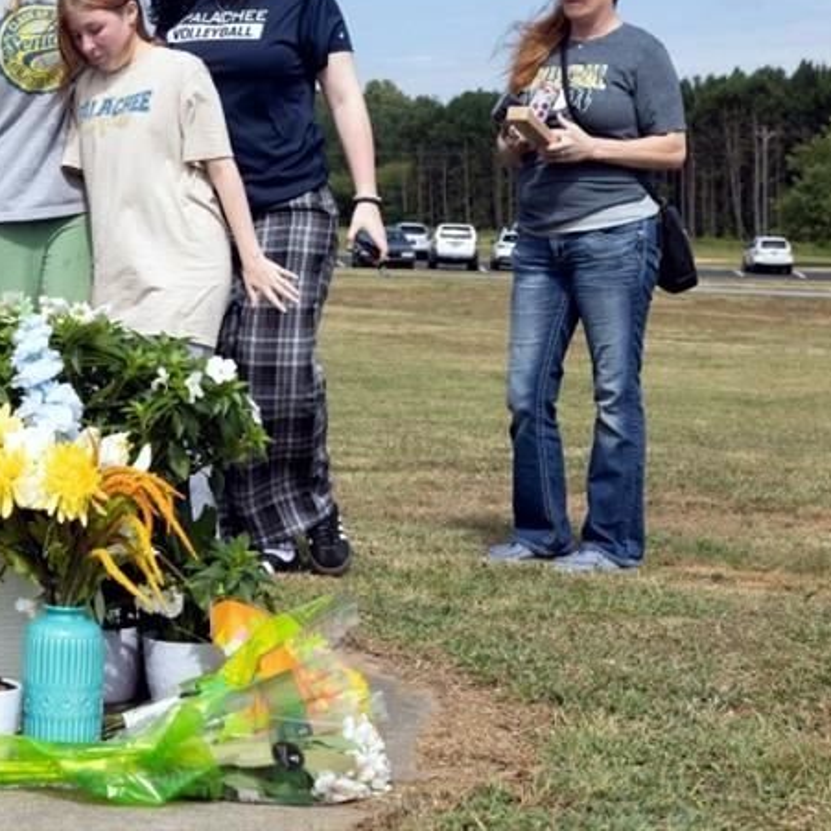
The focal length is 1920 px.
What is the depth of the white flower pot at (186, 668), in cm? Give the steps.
Edges: (143, 658), (222, 658)
Real span: about 16.7 cm
Span in the image = 222 - 143 = 79 px
Depth = focal length * real span / span in the image = 1920 * 16.7 / 79 = 405.9 cm
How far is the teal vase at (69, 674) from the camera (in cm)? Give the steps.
Edges: (68, 606), (64, 744)
Real span: about 27.1 cm
Span in the image = sqrt((68 - 64)^2 + (744 - 606)^2) = 138 px
Depth = focal length * real span / span in the image = 1920 * 27.1 / 138 = 377.0 cm
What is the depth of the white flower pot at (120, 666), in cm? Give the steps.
Edges: (121, 628), (124, 704)
Real span: about 16.4 cm
Span in the image = sqrt((124 - 121)^2 + (704 - 628)^2) = 76 px
Depth = focal length * real span / span in the image = 1920 * 16.4 / 76 = 414.3 cm
